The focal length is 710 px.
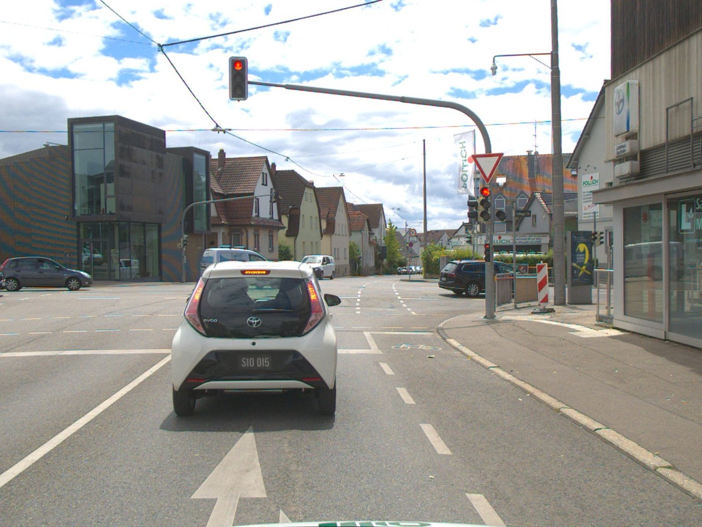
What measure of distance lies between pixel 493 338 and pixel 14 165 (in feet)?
153

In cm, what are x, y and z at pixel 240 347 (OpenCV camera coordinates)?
(-103, 75, 662)

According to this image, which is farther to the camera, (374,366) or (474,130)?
(474,130)

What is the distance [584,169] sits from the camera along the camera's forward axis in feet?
170

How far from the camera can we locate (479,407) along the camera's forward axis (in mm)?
7653

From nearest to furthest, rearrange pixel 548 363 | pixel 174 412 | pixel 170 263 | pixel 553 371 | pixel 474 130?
pixel 174 412 < pixel 553 371 < pixel 548 363 < pixel 170 263 < pixel 474 130

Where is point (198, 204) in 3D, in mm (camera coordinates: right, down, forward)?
(-10528, -3859, 48837)

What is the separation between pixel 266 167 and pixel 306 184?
1208cm

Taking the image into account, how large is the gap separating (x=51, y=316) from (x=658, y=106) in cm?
1617

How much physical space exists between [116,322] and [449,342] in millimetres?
8610

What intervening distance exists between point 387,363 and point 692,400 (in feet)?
14.1

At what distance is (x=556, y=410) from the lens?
7.58 meters

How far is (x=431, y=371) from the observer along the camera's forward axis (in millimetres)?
9945

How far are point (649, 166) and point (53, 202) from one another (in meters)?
40.9

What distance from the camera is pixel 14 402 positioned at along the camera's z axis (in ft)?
25.4

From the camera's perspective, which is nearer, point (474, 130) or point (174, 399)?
point (174, 399)

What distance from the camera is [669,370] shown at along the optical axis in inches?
367

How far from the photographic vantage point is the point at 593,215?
1991 inches

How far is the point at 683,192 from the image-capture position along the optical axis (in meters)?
11.2

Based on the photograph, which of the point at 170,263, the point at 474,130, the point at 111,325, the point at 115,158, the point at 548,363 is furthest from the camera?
the point at 474,130

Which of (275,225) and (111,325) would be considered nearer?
(111,325)

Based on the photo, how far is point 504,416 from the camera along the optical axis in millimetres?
7253

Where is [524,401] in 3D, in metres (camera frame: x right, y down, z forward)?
(1.96, 1.48, 8.06)
